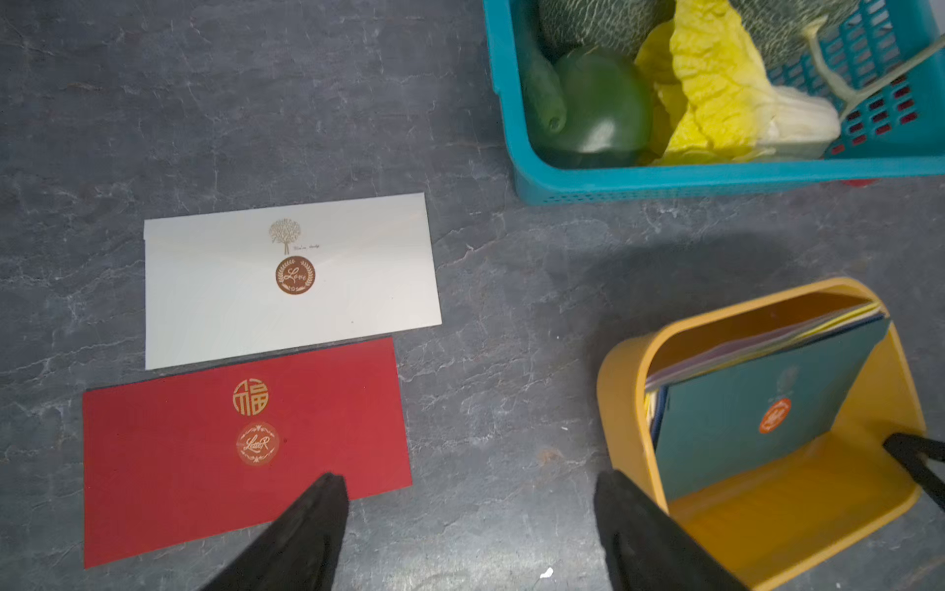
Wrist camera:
Suppose you drive the end effector forward by 3 inches. Would you still come up short of the white envelope located at (221, 311)? Answer: yes
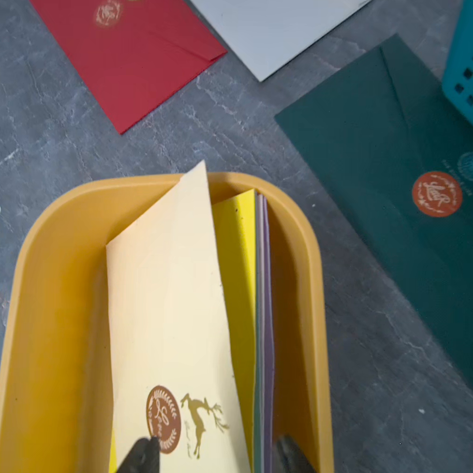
Suppose you drive the end effector forward by 5 inches. Would you still come up short of the orange storage box located at (50, 441)? Answer: no
